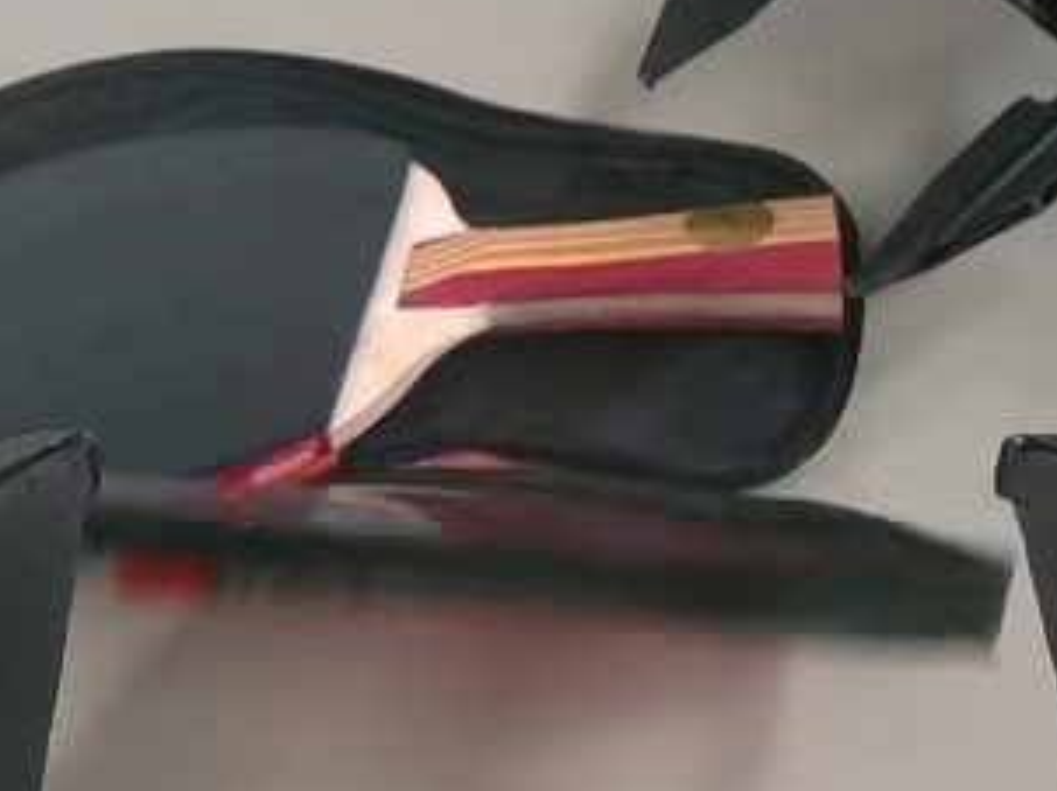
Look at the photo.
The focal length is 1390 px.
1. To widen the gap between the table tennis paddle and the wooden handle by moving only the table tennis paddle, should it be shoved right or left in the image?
Left
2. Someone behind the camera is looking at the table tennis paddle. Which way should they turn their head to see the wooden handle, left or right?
Right
